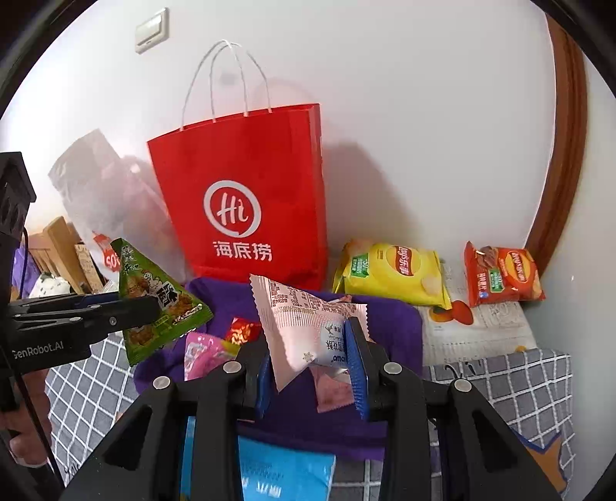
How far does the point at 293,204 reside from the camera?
0.268 meters

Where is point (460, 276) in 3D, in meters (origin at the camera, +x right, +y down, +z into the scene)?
(0.286, 0.026, 0.396)

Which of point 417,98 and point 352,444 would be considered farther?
point 417,98

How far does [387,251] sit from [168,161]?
1.170ft

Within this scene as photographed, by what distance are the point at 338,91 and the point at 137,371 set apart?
1.599 feet

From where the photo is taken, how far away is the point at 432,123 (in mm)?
296

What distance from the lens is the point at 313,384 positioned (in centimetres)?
25.6

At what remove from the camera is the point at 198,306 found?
151 mm

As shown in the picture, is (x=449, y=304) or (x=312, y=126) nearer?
(x=312, y=126)

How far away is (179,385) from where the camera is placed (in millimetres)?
69

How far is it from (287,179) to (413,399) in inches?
9.39

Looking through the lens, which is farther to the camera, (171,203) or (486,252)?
(486,252)

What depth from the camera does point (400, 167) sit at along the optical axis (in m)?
0.351

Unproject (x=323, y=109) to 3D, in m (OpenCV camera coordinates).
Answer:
(0.017, -0.237, 0.313)

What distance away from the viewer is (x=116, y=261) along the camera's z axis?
329 millimetres

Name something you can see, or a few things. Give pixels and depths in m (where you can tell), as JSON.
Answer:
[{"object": "pale pink snack packet", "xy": [304, 324], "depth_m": 0.103}, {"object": "orange chip bag", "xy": [501, 274], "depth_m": 0.326}, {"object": "blue packet", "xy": [285, 474]}, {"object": "red paper bag", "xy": [246, 200], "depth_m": 0.277}, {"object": "yellow chip bag", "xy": [393, 274], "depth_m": 0.346}, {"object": "grey checked cover", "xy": [501, 385]}]

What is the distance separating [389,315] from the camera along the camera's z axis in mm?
304

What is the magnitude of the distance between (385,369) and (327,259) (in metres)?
0.347
